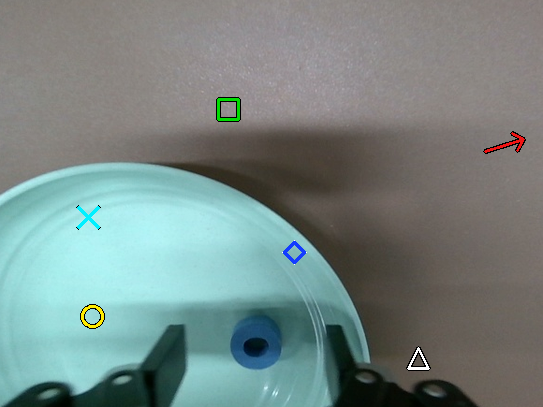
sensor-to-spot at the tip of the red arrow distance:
154 millimeters
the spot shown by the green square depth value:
159 millimeters
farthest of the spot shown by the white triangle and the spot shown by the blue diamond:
The spot shown by the white triangle
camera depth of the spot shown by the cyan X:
160 millimeters
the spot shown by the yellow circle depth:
177 millimeters
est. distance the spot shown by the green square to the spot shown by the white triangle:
153 millimeters
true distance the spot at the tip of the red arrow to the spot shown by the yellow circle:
215 millimeters
